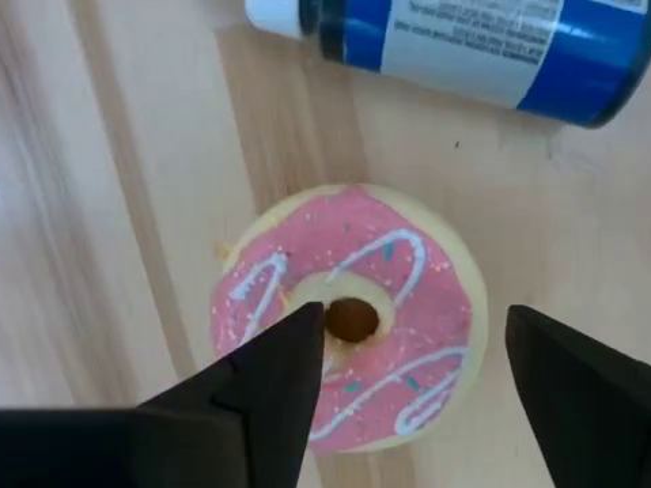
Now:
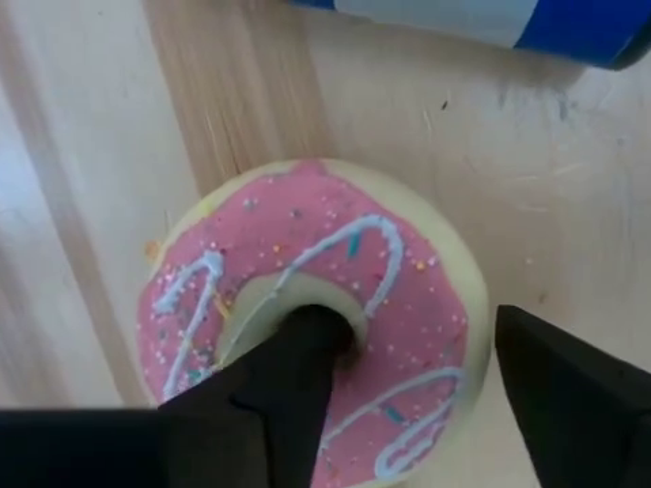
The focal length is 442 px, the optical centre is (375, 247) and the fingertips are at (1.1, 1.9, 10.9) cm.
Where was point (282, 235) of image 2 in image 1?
[334, 243]
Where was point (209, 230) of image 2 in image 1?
[277, 237]
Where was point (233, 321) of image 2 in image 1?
[290, 307]
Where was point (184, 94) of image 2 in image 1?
[249, 127]
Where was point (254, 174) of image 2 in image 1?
[312, 194]
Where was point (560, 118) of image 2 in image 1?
[547, 160]
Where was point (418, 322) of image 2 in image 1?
[434, 311]
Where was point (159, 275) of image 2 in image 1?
[235, 270]
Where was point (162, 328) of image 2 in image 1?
[234, 312]
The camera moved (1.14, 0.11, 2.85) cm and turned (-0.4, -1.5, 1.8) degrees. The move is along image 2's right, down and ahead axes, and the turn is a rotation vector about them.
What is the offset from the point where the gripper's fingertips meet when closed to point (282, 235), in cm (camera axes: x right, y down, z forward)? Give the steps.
Match in image 1: (334, 243)
Lens distortion: small
Corrected for the turn = (334, 243) rotated by (0.4, 1.5, -1.8) degrees = (345, 241)
Disparity in x = 345 - 282 = 63 px
Pixels from centre = 345 - 375 = -30 px
Depth = (focal length · move right - pixels from centre · move ahead) / disparity = (442 · 1.14 - (-30) · 2.85) / 63 = (503.88 - (-85.5)) / 63 = 589.38 / 63 = 9.4 cm
Right of the camera = (x - centre x) · depth / focal length = (282 - 375) · 9.4 / 442 = -2.0 cm
Down from the camera = (y - centre y) · depth / focal length = (235 - 247) · 9.4 / 442 = -0.3 cm
From the fingertips = (right, down, depth) - fingertips = (-2.0, -0.3, 9.4) - (1.1, 1.9, 10.9) = (-3.1, -2.2, -1.5) cm
Would the fingertips close on that exact spot? no
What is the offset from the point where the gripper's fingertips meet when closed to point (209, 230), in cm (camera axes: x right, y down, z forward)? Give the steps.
Match in image 1: (277, 237)
Lens distortion: small
Corrected for the turn = (277, 237) rotated by (0.4, 1.5, -1.8) degrees = (289, 237)
Disparity in x = 289 - 209 = 80 px
Pixels from centre = 289 - 375 = -86 px
Depth = (focal length · move right - pixels from centre · move ahead) / disparity = (442 · 1.14 - (-86) · 2.85) / 80 = (503.88 - (-245.1)) / 80 = 748.98 / 80 = 9.4 cm
Right of the camera = (x - centre x) · depth / focal length = (209 - 375) · 9.4 / 442 = -3.5 cm
Down from the camera = (y - centre y) · depth / focal length = (230 - 247) · 9.4 / 442 = -0.4 cm
From the fingertips = (right, down, depth) - fingertips = (-3.5, -0.4, 9.4) - (1.1, 1.9, 10.9) = (-4.6, -2.3, -1.5) cm
Would the fingertips close on that exact spot? no
